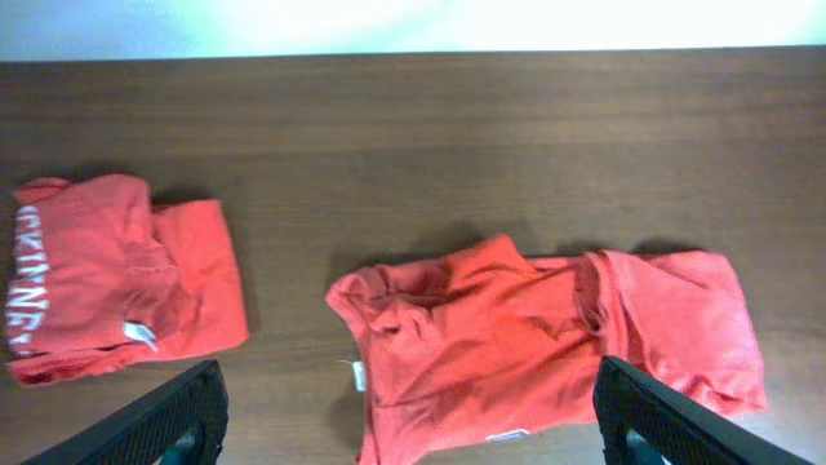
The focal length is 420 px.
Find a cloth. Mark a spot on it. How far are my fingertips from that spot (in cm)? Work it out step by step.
Where the fingertips would meet: at (410, 381), depth ≈ 9.5 cm
Cloth: at (485, 327), depth ≈ 46.6 cm
Forward = object depth - fingertip depth = 46.6 - 9.5 = 37.1 cm
Right of the fingertips ≈ 8.0 cm
Down from the fingertips ≈ 7.1 cm
Distance = √(forward² + right² + down²) = √(37.1² + 8.0² + 7.1²) = 38.6 cm
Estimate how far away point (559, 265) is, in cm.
51.3
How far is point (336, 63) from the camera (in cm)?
58.8
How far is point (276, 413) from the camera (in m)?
0.468
